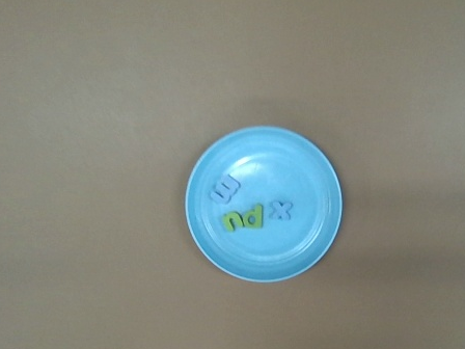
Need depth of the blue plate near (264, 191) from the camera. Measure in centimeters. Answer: I'd estimate 53.1 cm.
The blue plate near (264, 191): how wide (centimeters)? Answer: roughly 19.9 cm
